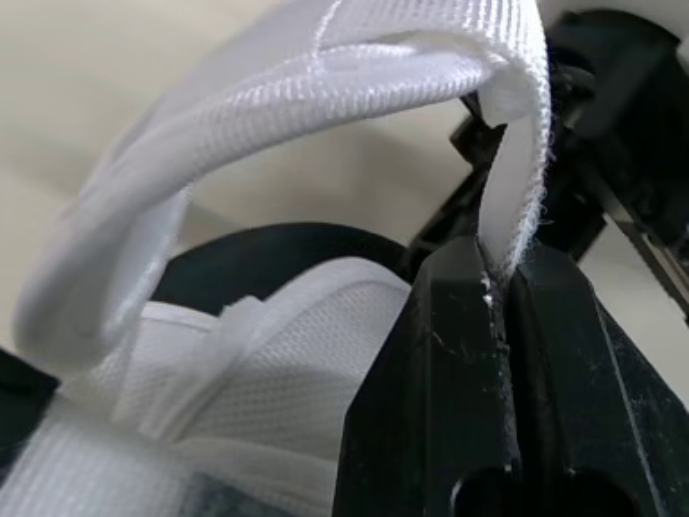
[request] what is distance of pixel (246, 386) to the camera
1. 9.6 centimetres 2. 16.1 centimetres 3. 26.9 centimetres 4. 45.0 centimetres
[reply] 1
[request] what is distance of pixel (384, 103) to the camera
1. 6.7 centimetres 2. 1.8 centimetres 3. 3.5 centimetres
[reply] 1
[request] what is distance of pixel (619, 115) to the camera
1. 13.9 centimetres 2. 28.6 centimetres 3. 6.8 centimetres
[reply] 1
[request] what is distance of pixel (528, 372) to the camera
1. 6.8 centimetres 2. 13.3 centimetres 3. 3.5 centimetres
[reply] 1
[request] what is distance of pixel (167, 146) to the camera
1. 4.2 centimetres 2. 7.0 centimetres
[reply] 2
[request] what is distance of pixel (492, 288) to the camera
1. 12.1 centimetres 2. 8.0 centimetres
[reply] 2
